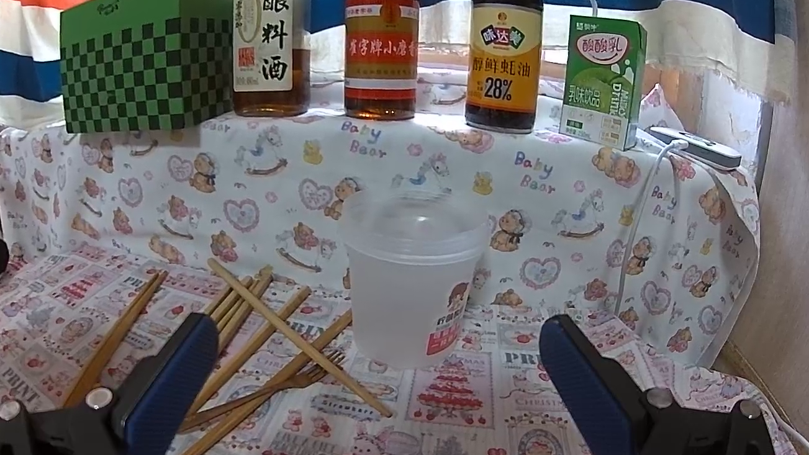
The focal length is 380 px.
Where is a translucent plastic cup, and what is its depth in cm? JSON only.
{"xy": [415, 245], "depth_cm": 20.2}
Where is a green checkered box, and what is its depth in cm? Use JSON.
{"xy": [146, 51], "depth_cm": 25.1}
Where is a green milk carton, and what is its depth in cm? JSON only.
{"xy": [605, 68], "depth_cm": 25.4}
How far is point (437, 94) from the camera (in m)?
0.367
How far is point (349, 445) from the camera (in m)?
0.178
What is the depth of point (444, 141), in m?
0.273
